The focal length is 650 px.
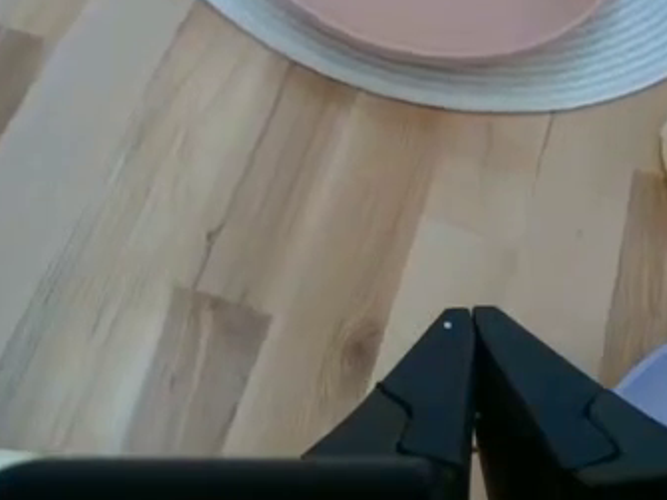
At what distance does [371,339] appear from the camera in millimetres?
253

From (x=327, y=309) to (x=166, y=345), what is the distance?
6.1 centimetres

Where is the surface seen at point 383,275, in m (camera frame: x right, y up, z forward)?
(0.021, -0.010, 0.262)

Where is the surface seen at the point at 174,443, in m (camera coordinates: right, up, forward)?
(-0.055, -0.068, 0.240)

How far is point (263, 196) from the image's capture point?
0.273m

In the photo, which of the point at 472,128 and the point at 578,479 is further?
the point at 472,128

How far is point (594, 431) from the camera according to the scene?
6.2 cm

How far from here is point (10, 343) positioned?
252 mm

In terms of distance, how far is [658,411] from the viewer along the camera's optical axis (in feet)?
0.744

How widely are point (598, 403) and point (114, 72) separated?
0.272 metres

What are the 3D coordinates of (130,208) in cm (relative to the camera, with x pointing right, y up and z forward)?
(-8.0, 1.7, 27.0)

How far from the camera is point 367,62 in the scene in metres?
0.293

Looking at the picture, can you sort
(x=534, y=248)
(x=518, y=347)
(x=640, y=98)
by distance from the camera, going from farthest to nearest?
(x=640, y=98) > (x=534, y=248) > (x=518, y=347)

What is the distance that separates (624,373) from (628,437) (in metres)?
0.211

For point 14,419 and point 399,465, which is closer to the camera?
point 399,465

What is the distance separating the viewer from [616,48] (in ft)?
0.986

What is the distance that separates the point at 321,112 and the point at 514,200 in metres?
0.093

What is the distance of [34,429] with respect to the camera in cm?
24.2

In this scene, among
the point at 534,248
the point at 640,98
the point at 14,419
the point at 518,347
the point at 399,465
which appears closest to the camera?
the point at 399,465

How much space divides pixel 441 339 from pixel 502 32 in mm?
238

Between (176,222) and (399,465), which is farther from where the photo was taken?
(176,222)

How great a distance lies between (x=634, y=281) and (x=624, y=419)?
0.222 m

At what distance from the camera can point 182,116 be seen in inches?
11.20
